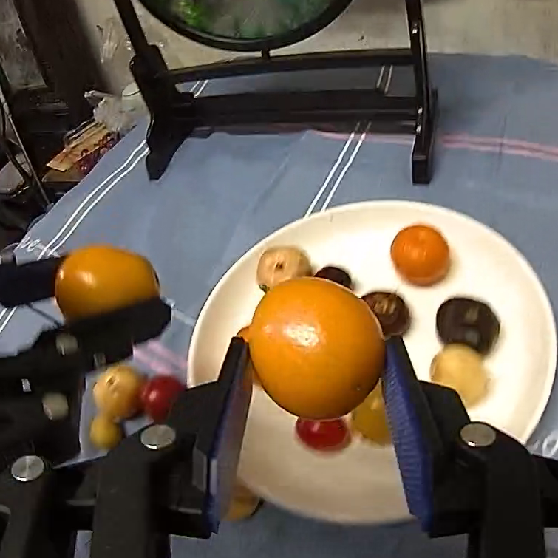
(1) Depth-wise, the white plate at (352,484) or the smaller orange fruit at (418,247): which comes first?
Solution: The white plate
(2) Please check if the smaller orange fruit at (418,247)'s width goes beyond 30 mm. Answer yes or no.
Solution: Yes
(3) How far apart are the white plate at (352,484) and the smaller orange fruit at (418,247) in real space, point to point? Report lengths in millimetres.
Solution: 173 mm
